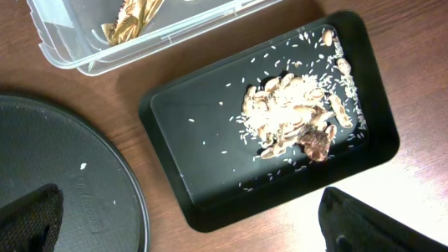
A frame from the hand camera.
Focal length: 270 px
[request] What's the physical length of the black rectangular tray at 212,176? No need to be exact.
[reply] about 27 centimeters
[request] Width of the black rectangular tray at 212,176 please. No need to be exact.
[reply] about 19 centimeters
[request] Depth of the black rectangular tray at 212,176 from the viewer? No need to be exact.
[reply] about 36 centimeters
